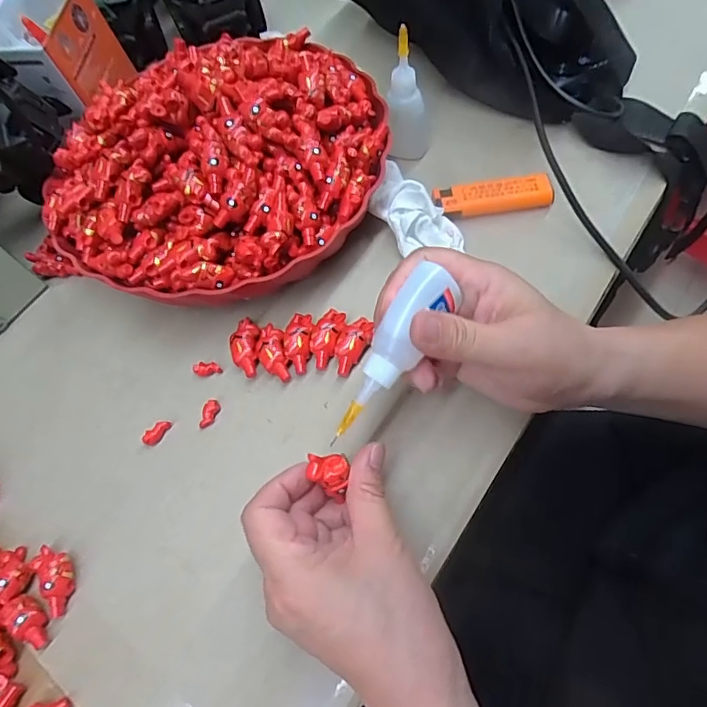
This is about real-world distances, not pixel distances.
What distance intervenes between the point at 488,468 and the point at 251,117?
246 millimetres

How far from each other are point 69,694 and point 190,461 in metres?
0.129

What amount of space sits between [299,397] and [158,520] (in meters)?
0.108

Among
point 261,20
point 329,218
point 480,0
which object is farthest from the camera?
point 261,20

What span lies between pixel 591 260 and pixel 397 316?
0.174 metres

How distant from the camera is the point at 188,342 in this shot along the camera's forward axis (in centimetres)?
34.6

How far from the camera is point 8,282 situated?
0.373 meters

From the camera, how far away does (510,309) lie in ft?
0.792

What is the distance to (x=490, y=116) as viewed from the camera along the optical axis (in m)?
0.401

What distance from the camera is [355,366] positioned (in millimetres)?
315

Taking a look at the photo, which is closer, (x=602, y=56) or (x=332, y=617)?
(x=332, y=617)

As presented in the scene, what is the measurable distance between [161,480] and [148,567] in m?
0.049

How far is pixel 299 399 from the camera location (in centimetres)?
31.3

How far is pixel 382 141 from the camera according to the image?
332 mm

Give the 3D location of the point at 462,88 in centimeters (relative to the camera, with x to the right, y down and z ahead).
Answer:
(8.9, -21.5, 40.7)

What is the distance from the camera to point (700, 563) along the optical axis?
0.715 ft

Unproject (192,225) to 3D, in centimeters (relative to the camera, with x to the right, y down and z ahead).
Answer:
(-9.8, -7.8, 30.5)

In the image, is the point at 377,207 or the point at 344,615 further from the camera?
the point at 377,207

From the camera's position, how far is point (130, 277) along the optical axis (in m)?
0.303

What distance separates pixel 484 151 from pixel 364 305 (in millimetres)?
171

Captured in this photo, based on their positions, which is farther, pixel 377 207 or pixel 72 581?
pixel 377 207

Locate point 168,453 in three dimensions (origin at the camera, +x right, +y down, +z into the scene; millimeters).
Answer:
(-114, 62, 310)

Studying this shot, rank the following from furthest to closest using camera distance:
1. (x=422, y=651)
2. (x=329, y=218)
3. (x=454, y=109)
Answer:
(x=454, y=109), (x=329, y=218), (x=422, y=651)
